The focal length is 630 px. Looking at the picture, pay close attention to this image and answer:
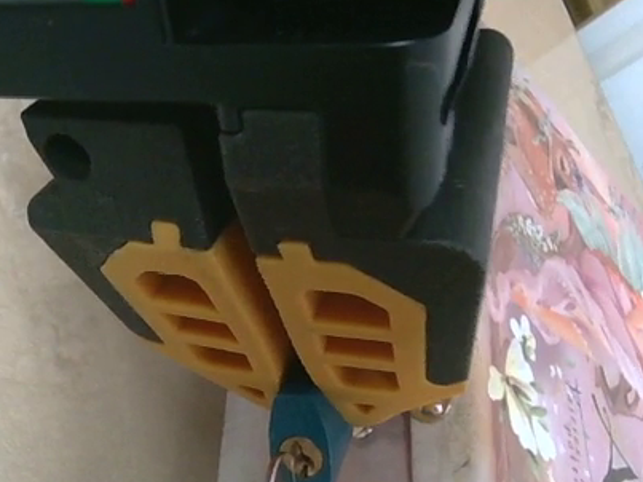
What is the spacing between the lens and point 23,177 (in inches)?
8.07

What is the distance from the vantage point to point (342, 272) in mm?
71

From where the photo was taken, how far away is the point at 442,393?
0.312 feet

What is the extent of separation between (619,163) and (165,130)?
562 millimetres

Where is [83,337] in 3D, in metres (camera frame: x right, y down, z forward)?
(-0.077, 0.031, 0.196)

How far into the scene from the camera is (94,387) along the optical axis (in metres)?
0.191

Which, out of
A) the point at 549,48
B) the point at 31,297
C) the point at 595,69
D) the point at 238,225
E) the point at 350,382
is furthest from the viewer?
the point at 595,69

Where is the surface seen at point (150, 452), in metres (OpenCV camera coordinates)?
(-0.055, 0.068, 0.194)

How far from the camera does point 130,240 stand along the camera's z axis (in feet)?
0.252

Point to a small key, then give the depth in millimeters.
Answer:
(297,471), 109 millimeters

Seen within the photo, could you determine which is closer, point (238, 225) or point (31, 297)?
point (238, 225)

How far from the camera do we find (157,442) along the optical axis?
0.197m

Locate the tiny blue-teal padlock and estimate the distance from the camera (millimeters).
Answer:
[305, 426], 108 millimeters

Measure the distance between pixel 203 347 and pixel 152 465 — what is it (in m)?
0.107

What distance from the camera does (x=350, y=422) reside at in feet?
0.380

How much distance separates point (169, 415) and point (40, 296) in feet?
0.188

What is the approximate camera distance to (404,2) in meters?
0.060

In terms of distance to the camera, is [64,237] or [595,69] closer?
[64,237]

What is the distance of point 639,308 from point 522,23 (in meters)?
0.356
